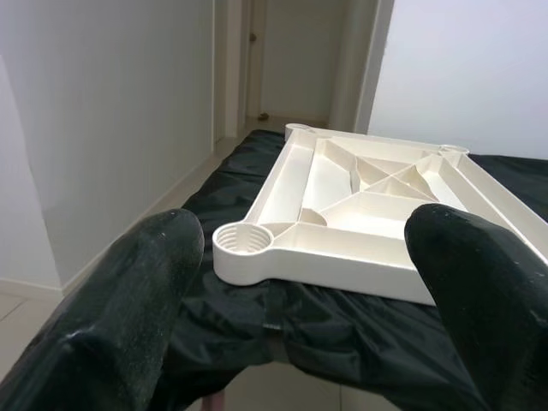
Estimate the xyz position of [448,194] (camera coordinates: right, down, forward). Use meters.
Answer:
(0.258, -0.016, 0.531)

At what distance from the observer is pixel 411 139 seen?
2.558 ft

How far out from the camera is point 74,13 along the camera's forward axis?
3.028ft

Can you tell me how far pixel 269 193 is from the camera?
0.430 meters

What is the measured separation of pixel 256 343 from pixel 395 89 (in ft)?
2.160

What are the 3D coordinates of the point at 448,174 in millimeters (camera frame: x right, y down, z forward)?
(292, -53, 599)

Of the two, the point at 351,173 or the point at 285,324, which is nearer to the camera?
the point at 285,324

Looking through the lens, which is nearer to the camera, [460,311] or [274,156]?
[460,311]

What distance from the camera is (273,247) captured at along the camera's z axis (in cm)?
28.2

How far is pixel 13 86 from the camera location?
31.84 inches

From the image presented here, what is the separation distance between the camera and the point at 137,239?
0.238 feet

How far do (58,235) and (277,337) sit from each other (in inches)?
39.69

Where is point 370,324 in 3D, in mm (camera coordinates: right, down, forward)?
(69, 90, 264)

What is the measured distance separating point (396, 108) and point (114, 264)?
2.567 feet

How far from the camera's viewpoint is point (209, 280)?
281 millimetres

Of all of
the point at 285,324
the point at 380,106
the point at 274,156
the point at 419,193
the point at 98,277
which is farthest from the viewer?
the point at 380,106

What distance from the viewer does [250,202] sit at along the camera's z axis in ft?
1.391

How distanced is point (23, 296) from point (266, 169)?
94.0 centimetres

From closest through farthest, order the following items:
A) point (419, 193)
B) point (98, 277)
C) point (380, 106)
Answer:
point (98, 277) → point (419, 193) → point (380, 106)

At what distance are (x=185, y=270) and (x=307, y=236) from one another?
24.1cm

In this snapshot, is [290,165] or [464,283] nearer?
[464,283]

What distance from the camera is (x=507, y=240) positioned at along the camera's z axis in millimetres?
71

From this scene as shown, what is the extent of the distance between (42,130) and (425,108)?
93.9cm
